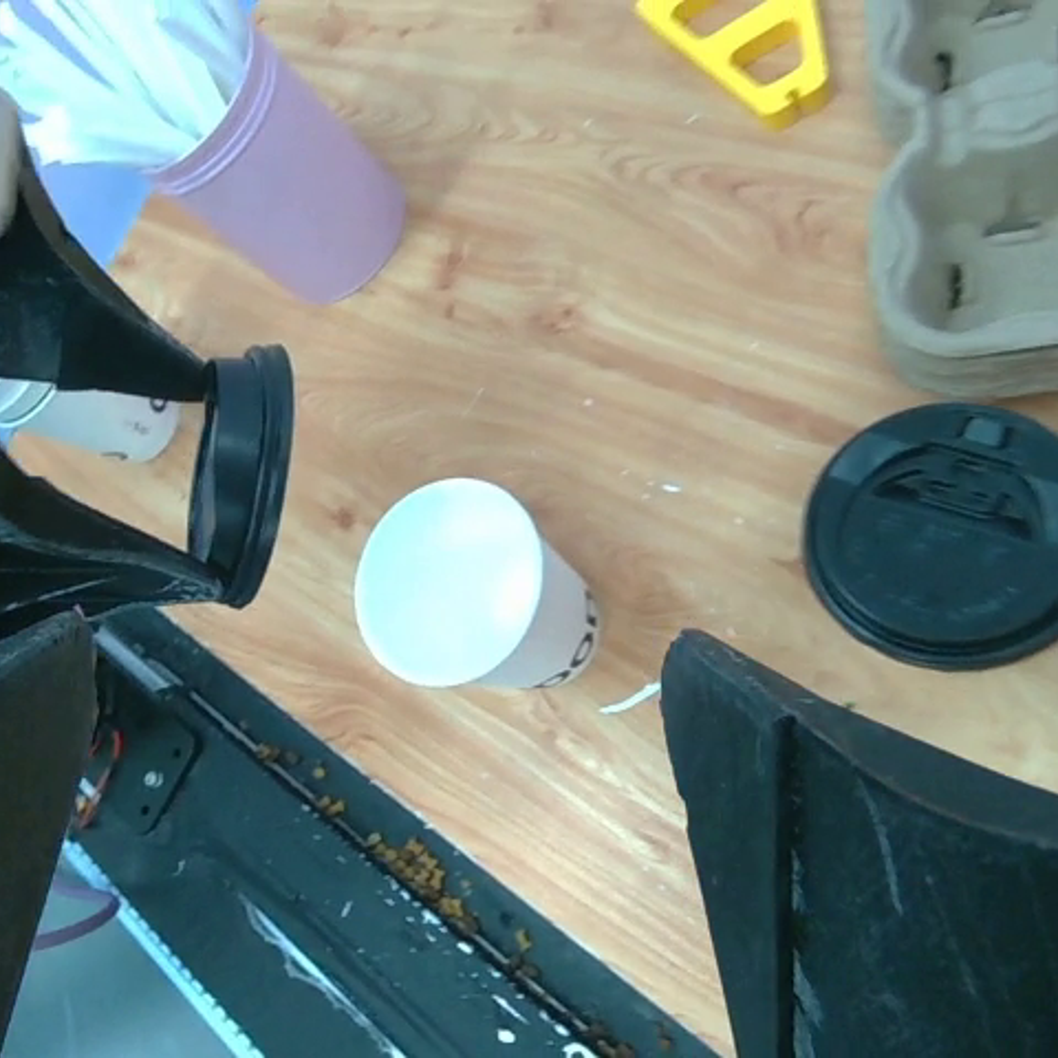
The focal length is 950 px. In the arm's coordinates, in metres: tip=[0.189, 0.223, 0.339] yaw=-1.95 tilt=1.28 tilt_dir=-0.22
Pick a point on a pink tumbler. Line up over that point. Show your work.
Pink tumbler: at (283, 181)
Where the gripper would land: (768, 788)
Gap right in the image ≈ -0.200 m
Gap up in the image ≈ 0.336 m
Image right, in the arm's axes = (cos(yaw), sin(yaw)) = (cos(-1.95), sin(-1.95)) = (-0.370, -0.929)
Image up, in the arm's axes = (-sin(yaw), cos(yaw)) = (0.929, -0.370)
Move = gap right × image right + gap up × image up = -0.200 × (-0.370, -0.929) + 0.336 × (0.929, -0.370) = (0.386, 0.061) m
Goal = tip + move = (0.189, 0.223) + (0.386, 0.061) = (0.575, 0.284) m
Length of the move = √(0.386² + 0.061²) = 0.391 m
Lined up before the move (within 0.02 m)? 0.391 ≥ 0.02, so no
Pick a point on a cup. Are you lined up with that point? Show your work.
Cup: at (479, 607)
Where the gripper would land: (768, 788)
Gap right in the image ≈ -0.087 m
Gap up in the image ≈ 0.070 m
Image right, in the arm's axes = (cos(yaw), sin(yaw)) = (cos(-1.95), sin(-1.95)) = (-0.370, -0.929)
Image up, in the arm's axes = (-sin(yaw), cos(yaw)) = (0.929, -0.370)
Move = gap right × image right + gap up × image up = -0.087 × (-0.370, -0.929) + 0.070 × (0.929, -0.370) = (0.097, 0.055) m
Goal = tip + move = (0.189, 0.223) + (0.097, 0.055) = (0.286, 0.278) m
Length of the move = √(0.097² + 0.055²) = 0.112 m
Lined up (within 0.02 m)? 0.112 ≥ 0.02, so no
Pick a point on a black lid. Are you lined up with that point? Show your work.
Black lid: at (957, 527)
Where the gripper would land: (768, 788)
Gap right in the image ≈ 0.089 m
Gap up in the image ≈ 0.068 m
Image right, in the arm's axes = (cos(yaw), sin(yaw)) = (cos(-1.95), sin(-1.95)) = (-0.370, -0.929)
Image up, in the arm's axes = (-sin(yaw), cos(yaw)) = (0.929, -0.370)
Move = gap right × image right + gap up × image up = 0.089 × (-0.370, -0.929) + 0.068 × (0.929, -0.370) = (0.030, -0.108) m
Goal = tip + move = (0.189, 0.223) + (0.030, -0.108) = (0.219, 0.115) m
Length of the move = √(0.030² + (-0.108)²) = 0.112 m
Lined up (within 0.02 m)? 0.112 ≥ 0.02, so no
